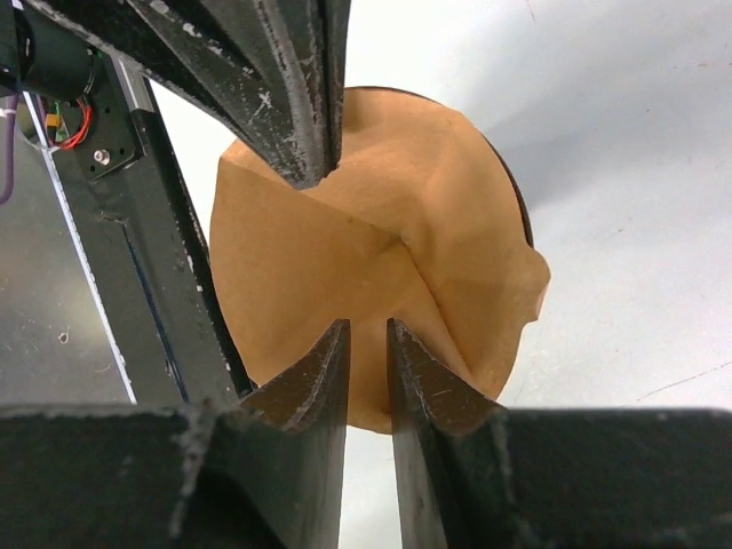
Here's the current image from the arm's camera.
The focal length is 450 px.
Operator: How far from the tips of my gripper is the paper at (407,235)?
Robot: It measures 5.2 centimeters.
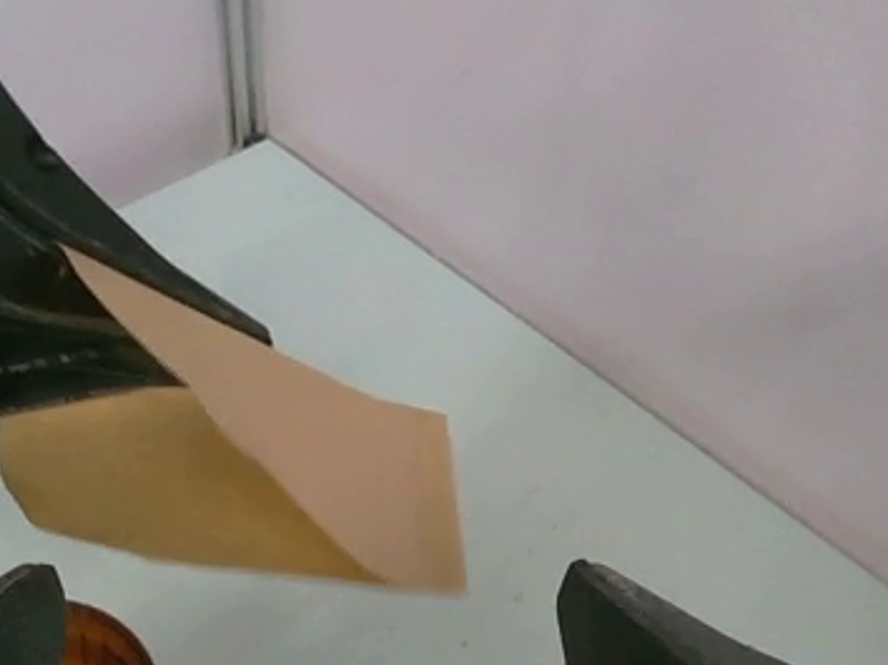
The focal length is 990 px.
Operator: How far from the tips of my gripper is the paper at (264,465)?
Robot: It measures 4.7 centimeters.
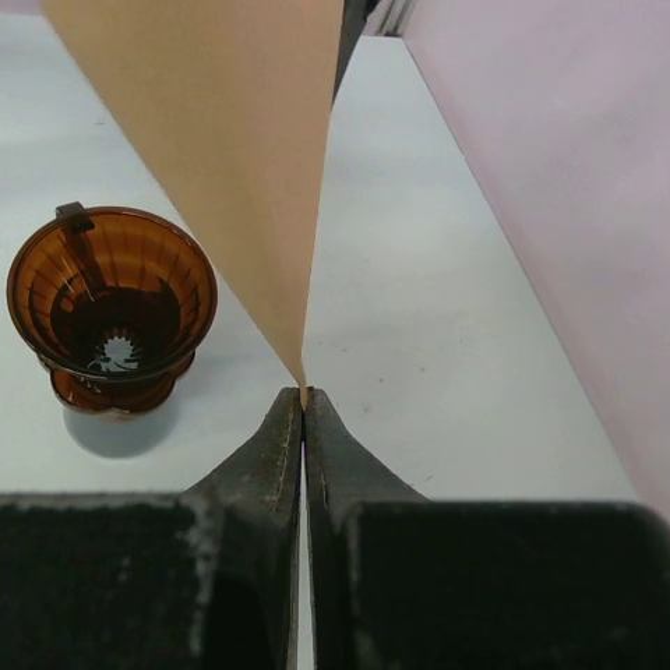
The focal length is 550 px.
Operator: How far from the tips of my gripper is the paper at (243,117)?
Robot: It measures 7.5 centimeters.
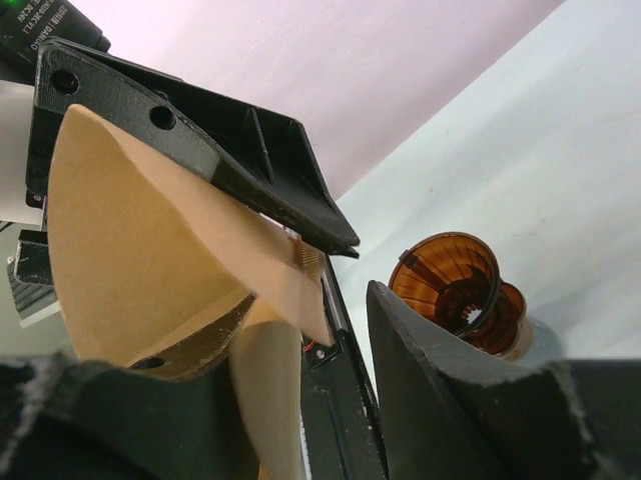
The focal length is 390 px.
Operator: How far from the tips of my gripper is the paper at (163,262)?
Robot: It measures 5.9 centimeters.
